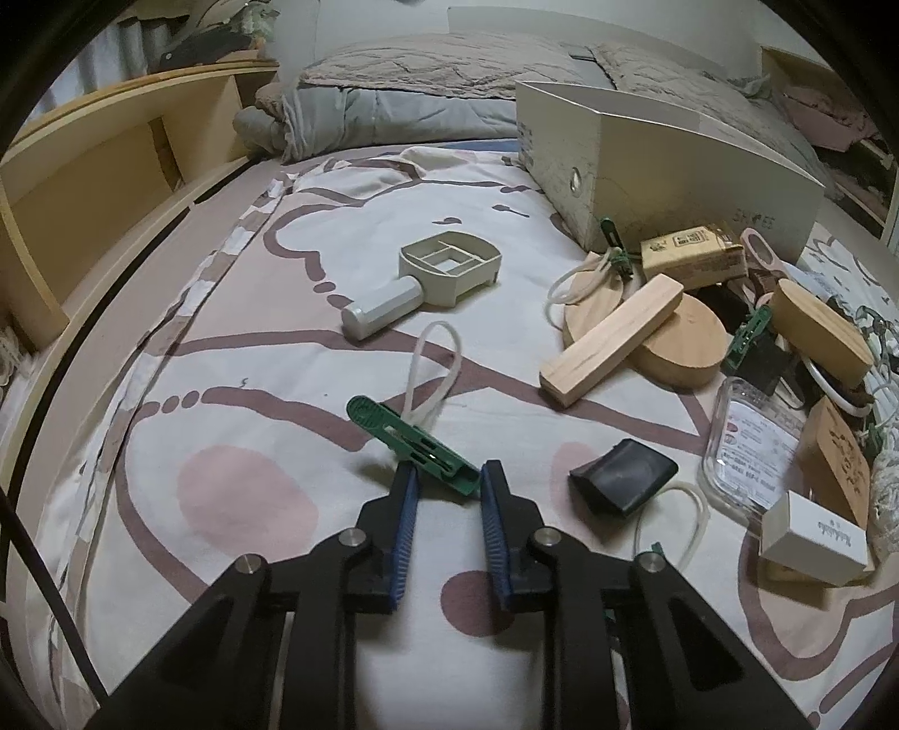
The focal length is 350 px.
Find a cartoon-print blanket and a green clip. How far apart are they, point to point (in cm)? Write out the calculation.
Cartoon-print blanket: pixel (226, 447), depth ≈ 12.3 cm
Green clip: pixel (407, 442), depth ≈ 11.6 cm
Gap across the image ≈ 8.0 cm
Depth gap = 12.3 - 11.6 = 0.7 cm
Straight-line distance = √(gap across the image² + depth gap²) = √(8.0² + 0.7²) = 8.0 cm
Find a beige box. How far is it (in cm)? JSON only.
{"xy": [697, 257], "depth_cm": 16.1}
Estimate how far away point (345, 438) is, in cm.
13.2
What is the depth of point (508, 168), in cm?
36.7
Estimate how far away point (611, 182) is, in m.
0.192
